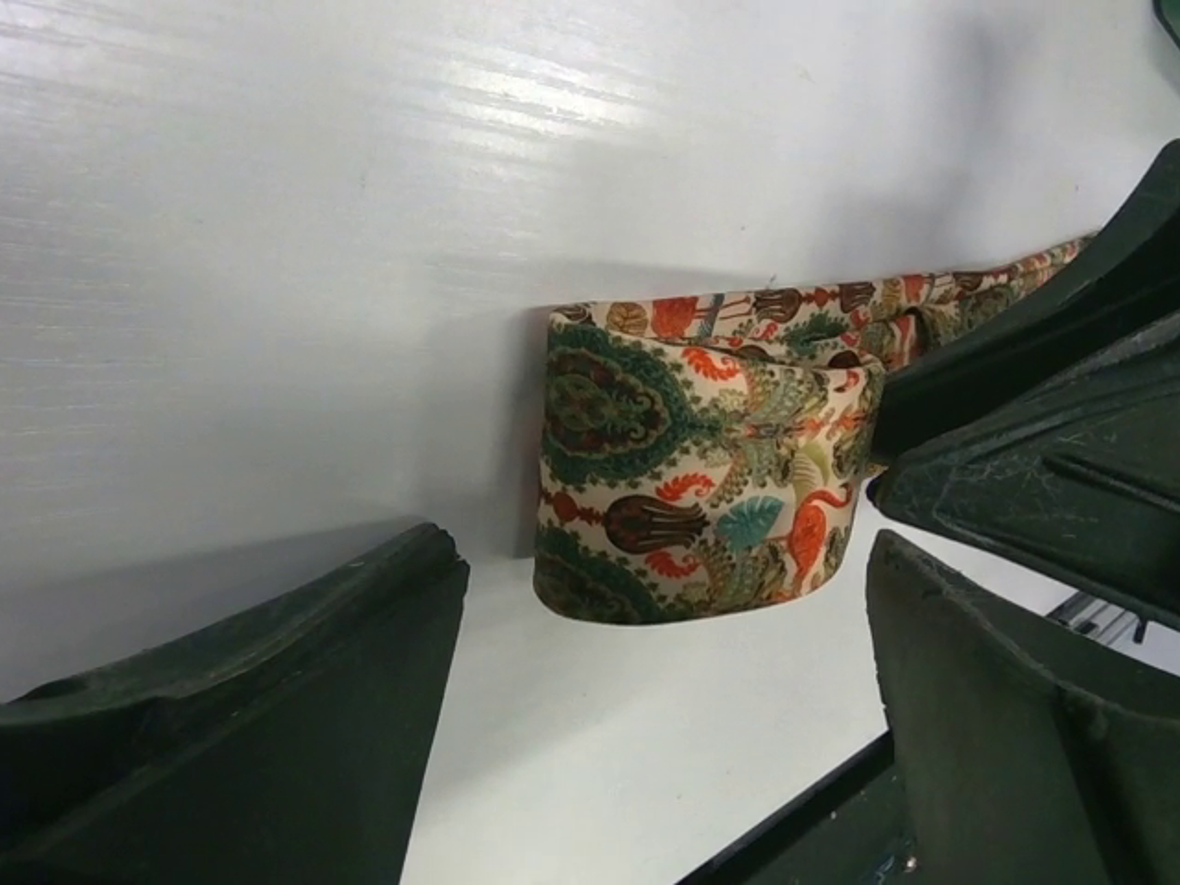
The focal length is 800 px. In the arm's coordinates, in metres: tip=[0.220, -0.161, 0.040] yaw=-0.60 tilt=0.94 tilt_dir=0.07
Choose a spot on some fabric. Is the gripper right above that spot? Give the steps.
Fabric: at (710, 388)
Where the gripper would land: (652, 537)
Gap right in the image ≈ 0.012 m
Gap up in the image ≈ 0.027 m
Image right, in the arm's axes = (cos(yaw), sin(yaw)) = (cos(-0.60), sin(-0.60)) = (0.825, -0.565)
Image up, in the arm's axes = (-sin(yaw), cos(yaw)) = (0.565, 0.825)
Move = gap right × image right + gap up × image up = 0.012 × (0.825, -0.565) + 0.027 × (0.565, 0.825) = (0.025, 0.015) m
New position = tip + move = (0.220, -0.161) + (0.025, 0.015) = (0.245, -0.146) m
Length of the move = √(0.025² + 0.015²) = 0.029 m
Lined up (within 0.02 m)? 0.029 ≥ 0.02, so no
